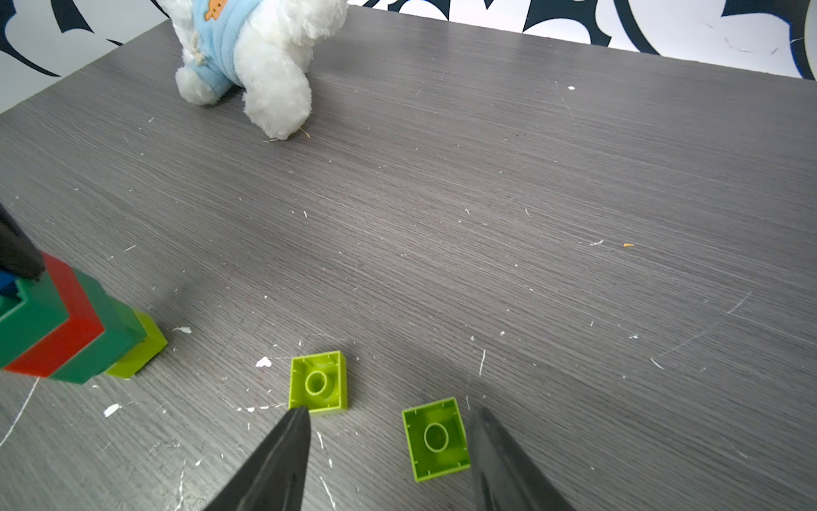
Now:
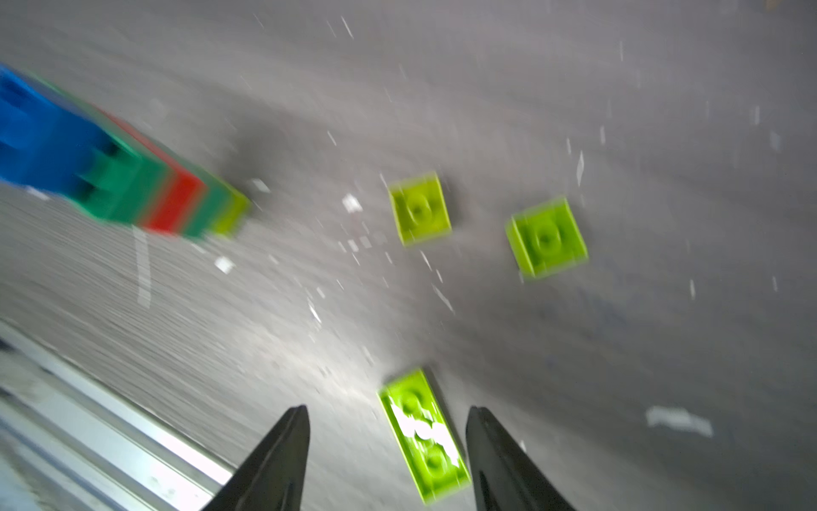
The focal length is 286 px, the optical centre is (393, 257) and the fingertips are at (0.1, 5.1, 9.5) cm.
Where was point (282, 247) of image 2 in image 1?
[178, 398]
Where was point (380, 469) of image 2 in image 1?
out of view
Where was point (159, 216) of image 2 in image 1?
[28, 360]
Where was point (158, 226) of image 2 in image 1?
[27, 370]
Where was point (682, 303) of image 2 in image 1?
out of view
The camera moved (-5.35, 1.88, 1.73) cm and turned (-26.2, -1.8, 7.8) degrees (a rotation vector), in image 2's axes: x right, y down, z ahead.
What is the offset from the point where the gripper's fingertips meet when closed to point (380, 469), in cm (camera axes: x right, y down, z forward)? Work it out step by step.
Match in image 1: out of view, so can't triangulate
Depth by eye ≈ 18.5 cm
Right of the camera ≈ -0.9 cm
Down from the camera ≈ 12.8 cm
From the fingertips = (right, down, depth) - fingertips = (-0.9, 12.8, 18.5) - (0.1, 5.1, 9.5) = (-1.0, 7.7, 9.0) cm
Between the fingers? no
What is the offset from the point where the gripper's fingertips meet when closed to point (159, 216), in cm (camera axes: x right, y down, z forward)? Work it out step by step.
Match in image 1: (28, 360)
Lens distortion: small, but non-square pixels can throw off triangulation
Depth by eye ≈ 14.1 cm
Right of the camera = (x - centre x) * depth / focal length = (159 - 393) * 14.1 / 286 = -11.5 cm
Down from the camera = (y - centre y) * depth / focal length = (216 - 257) * 14.1 / 286 = -2.0 cm
From the fingertips = (right, down, depth) - fingertips = (-11.5, -2.0, 14.1) - (0.1, 5.1, 9.5) = (-11.6, -7.1, 4.6) cm
Between the fingers? no
